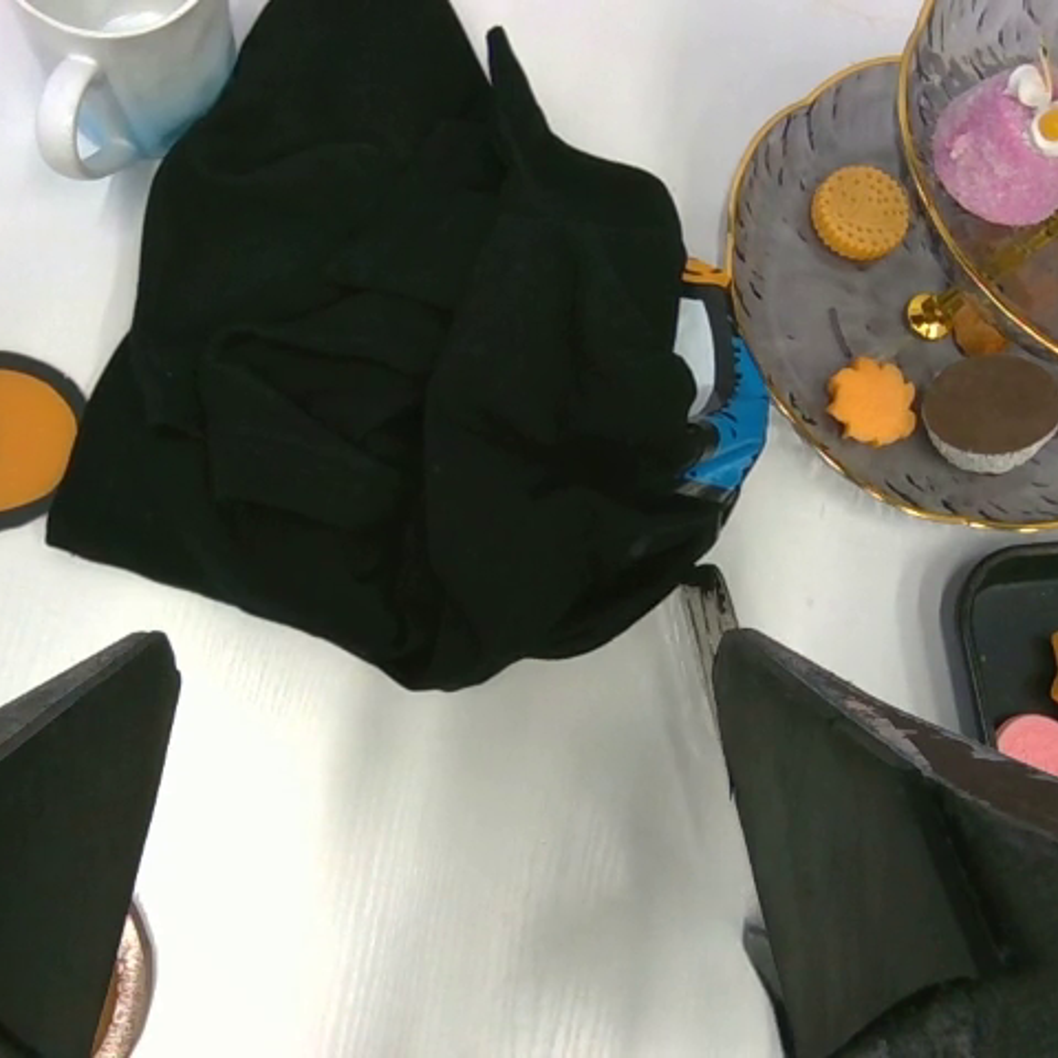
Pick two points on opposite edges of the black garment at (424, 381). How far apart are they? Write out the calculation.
Actual size ~ 24.8 cm
Endpoints: (324, 635), (535, 105)
Apparent size = sqrt((535 - 324)**2 + (635 - 105)**2) = 570 px
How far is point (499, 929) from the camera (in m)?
0.39
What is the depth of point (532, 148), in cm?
40.8
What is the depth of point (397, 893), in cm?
38.8
